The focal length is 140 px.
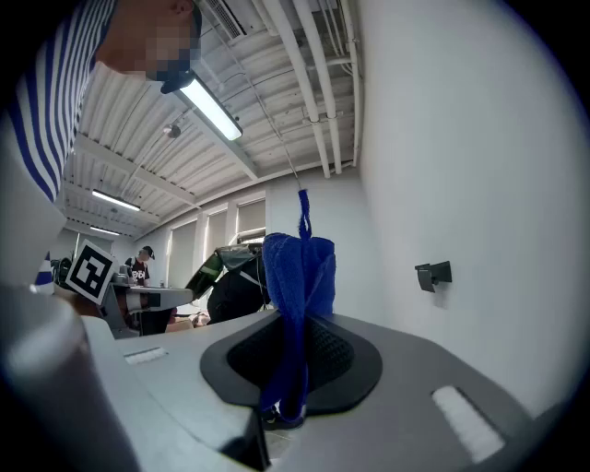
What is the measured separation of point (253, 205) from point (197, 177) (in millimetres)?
1210

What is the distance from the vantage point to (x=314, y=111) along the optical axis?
3.645 ft

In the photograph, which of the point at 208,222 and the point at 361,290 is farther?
the point at 208,222

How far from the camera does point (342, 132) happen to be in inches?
67.50

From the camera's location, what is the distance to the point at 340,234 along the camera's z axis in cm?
181.9

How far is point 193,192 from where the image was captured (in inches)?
98.80

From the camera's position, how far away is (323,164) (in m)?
1.86

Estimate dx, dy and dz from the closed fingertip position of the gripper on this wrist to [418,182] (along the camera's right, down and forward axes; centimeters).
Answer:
(75.7, -38.5, 55.4)

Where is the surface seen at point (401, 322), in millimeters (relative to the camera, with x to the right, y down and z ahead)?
(1006, 816, 1013)

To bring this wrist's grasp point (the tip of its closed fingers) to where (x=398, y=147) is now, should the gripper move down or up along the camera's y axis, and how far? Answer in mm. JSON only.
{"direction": "up", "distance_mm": 697}

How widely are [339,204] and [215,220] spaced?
101.53 inches

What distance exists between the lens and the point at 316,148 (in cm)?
201.4

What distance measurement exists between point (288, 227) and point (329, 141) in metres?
1.46

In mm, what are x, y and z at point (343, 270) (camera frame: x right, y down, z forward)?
(604, 432, 1699)

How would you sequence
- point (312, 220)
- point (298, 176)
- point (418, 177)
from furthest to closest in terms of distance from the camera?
point (298, 176)
point (312, 220)
point (418, 177)

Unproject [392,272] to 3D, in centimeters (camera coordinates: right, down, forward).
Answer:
(98.9, 36.6, 124.2)

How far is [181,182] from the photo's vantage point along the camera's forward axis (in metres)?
2.17

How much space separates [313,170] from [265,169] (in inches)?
33.36

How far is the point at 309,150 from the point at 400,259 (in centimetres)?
201.5

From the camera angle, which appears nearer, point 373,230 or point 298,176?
point 373,230

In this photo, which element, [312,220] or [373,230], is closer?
[373,230]

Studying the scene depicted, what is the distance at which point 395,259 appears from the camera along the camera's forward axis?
1.17 m

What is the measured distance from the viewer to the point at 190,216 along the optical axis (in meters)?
2.89

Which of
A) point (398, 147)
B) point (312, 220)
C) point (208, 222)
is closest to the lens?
point (398, 147)

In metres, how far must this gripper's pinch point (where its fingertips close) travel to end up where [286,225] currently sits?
2.05

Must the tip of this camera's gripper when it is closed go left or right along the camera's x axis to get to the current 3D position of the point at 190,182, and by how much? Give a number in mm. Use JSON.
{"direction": "left", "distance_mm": 2087}

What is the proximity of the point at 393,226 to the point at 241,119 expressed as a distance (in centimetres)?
215.9
